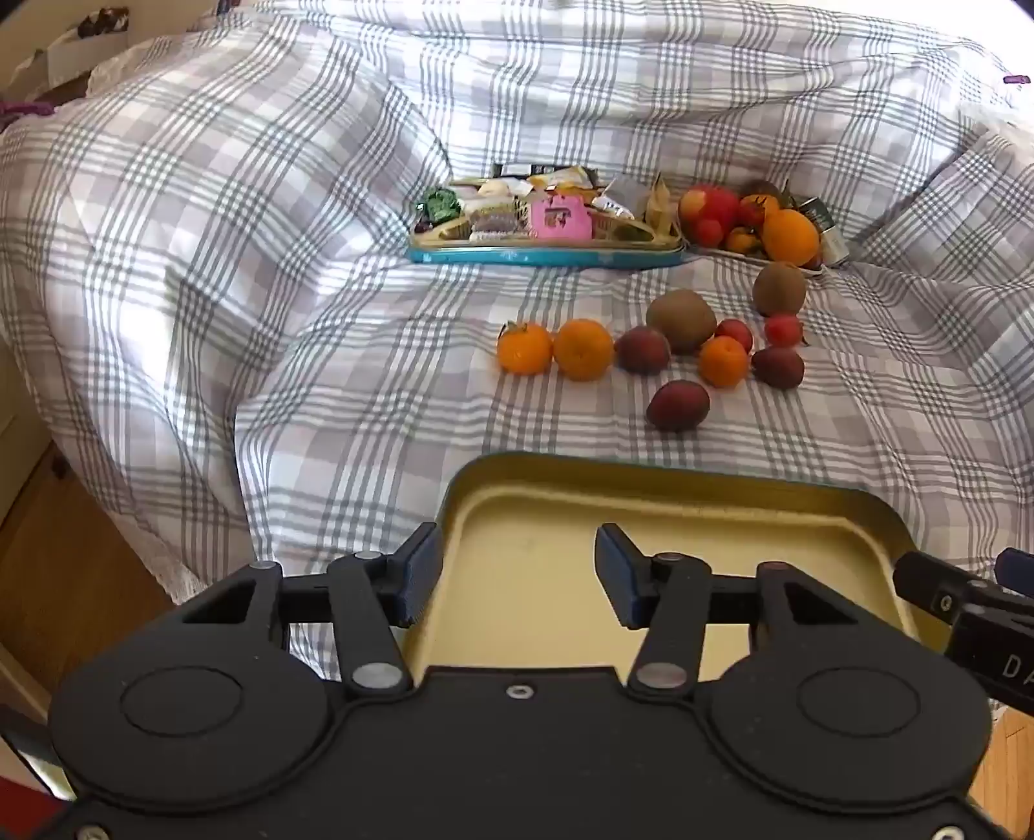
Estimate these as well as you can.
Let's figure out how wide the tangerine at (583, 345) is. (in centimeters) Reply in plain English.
To grasp the tangerine at (583, 345), the gripper must open about 4.5cm.
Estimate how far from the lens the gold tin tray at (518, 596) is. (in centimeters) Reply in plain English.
Measured from the camera, the gold tin tray at (518, 596) is 25.4cm away.
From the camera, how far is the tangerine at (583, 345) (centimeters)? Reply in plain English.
The tangerine at (583, 345) has a depth from the camera of 34.5cm.
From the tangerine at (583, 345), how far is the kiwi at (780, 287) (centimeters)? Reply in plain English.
The Euclidean distance from the tangerine at (583, 345) to the kiwi at (780, 287) measures 22.2cm.
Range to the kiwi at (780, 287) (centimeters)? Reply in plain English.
The estimated depth of the kiwi at (780, 287) from the camera is 39.9cm.
